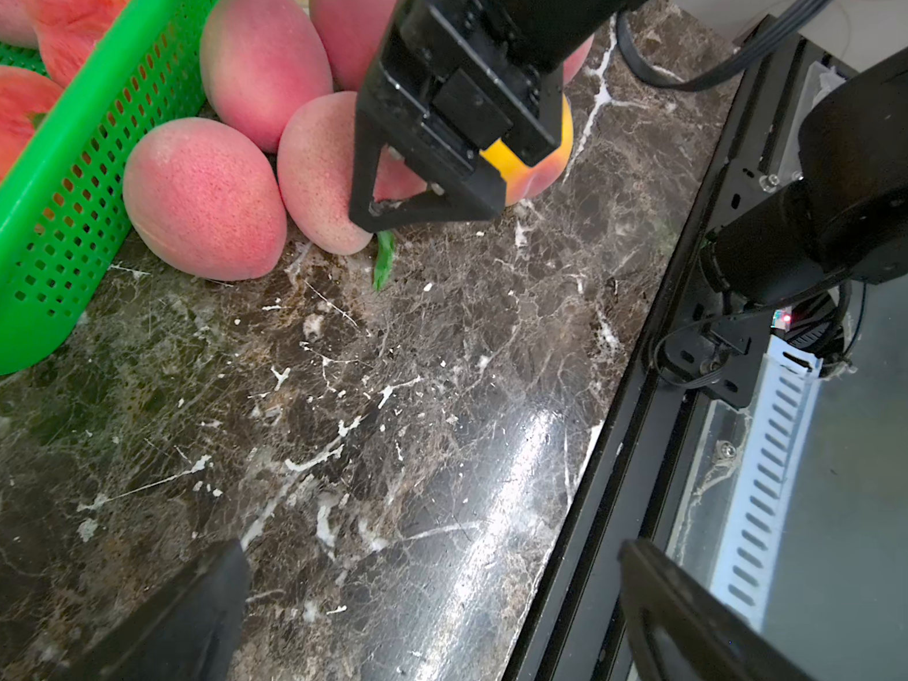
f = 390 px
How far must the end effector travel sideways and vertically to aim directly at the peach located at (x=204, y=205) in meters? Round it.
0.11 meters to the left and 0.06 meters up should do it.
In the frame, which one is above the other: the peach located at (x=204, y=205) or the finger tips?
In the frame, the peach located at (x=204, y=205) is above the finger tips.
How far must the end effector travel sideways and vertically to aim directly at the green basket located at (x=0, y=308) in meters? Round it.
0.18 meters to the left and 0.03 meters up should do it.
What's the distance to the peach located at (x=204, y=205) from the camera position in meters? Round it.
0.18 meters or so.
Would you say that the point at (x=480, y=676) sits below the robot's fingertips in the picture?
Yes.
